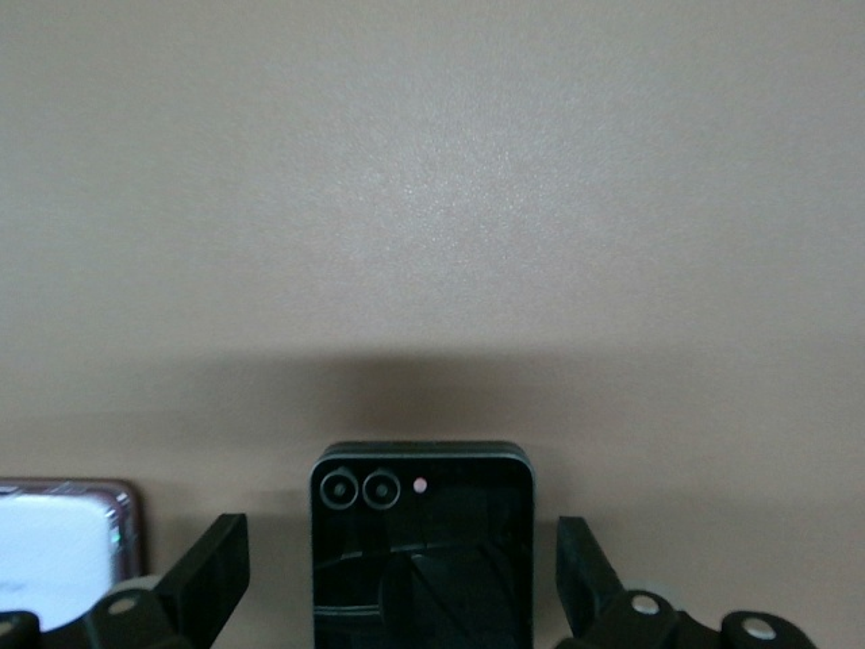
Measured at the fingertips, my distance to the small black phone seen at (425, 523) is 0.007 metres.
